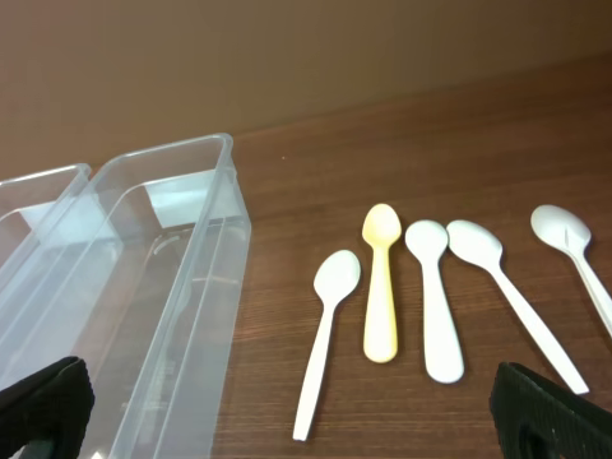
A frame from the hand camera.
What's the camera's distance to the surface at column 592, row 212? Report lengths in centimetres. Answer in a sentence. The depth is 33.7 cm.
Does the surface at column 265, row 194 or the surface at column 255, row 333 sit farther from the camera? Answer in a sentence. I'd go with the surface at column 265, row 194.
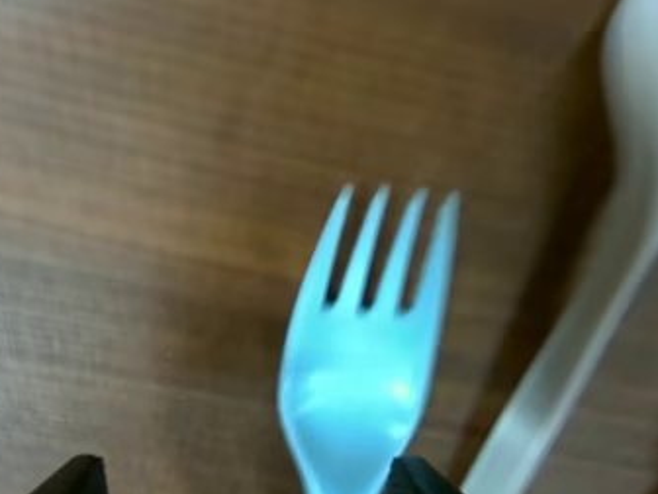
What's the camera's distance to the surface at column 328, row 385? Report lengths in centimetres. Answer in a sentence. The depth is 10.7 cm.
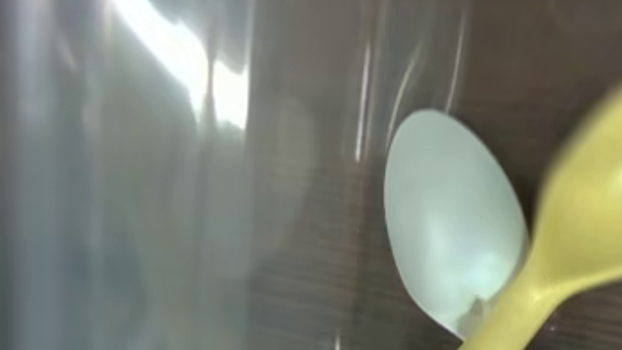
What's the camera's distance to the surface at column 527, row 332? Report lengths in centimetres. Answer in a sentence. The depth is 13.6 cm.
